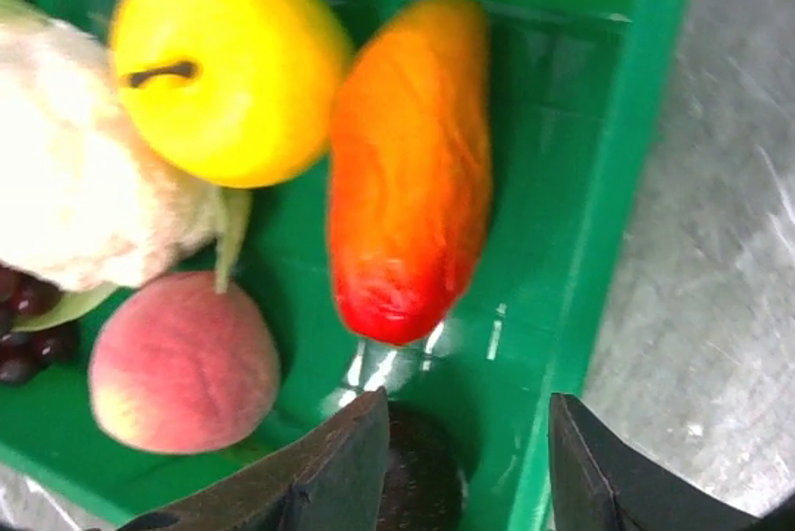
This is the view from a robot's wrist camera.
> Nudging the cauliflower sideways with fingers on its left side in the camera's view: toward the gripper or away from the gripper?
toward the gripper
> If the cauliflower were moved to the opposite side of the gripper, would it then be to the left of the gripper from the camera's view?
no
